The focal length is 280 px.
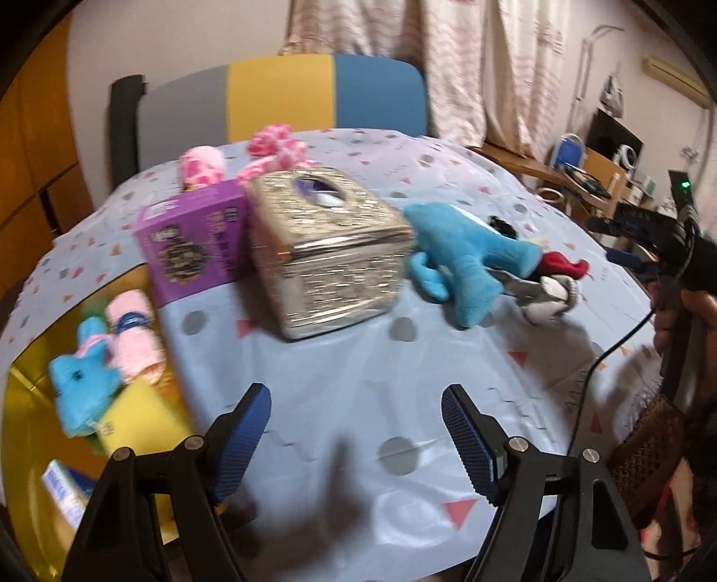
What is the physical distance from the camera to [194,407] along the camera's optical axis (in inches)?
7.49

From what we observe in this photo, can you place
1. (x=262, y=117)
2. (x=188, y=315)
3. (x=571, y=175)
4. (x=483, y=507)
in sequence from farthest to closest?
(x=571, y=175) → (x=262, y=117) → (x=188, y=315) → (x=483, y=507)

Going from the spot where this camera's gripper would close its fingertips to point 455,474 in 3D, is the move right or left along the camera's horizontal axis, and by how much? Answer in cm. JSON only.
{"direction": "right", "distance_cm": 7.3}

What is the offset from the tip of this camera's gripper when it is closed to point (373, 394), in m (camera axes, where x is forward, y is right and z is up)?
(0.082, 0.014, -0.030)

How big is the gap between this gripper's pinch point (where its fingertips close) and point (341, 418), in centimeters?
8.0

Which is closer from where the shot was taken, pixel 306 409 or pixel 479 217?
pixel 306 409

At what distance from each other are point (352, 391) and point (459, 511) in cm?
12.7

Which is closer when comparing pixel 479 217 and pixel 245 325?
pixel 245 325

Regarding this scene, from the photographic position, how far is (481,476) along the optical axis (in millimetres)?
68

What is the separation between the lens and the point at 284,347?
0.237 meters

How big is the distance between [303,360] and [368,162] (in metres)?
0.528

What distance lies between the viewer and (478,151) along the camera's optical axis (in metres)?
0.864

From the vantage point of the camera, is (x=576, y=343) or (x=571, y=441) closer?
(x=571, y=441)

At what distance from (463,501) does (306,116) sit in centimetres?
103.6

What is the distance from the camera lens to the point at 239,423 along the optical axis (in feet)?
0.267

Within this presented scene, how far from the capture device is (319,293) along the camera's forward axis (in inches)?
8.24

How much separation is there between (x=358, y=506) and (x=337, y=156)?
697 mm

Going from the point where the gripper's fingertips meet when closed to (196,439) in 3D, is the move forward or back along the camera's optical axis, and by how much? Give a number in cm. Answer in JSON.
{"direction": "back", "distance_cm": 6.1}

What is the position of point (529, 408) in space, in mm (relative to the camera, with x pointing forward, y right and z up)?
(206, 160, -88)

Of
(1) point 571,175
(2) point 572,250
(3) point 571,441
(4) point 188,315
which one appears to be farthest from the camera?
(1) point 571,175

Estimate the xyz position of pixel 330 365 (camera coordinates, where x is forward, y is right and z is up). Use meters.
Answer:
(0.229, -0.021, -0.044)

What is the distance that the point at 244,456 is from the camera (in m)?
0.080

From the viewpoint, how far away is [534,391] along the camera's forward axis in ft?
0.717

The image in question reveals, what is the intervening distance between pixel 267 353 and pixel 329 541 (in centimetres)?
16.2

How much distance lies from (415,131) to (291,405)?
106.3 cm

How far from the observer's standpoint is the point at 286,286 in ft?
0.637

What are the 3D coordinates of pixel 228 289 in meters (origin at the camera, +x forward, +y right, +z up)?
(0.283, -0.141, 0.026)
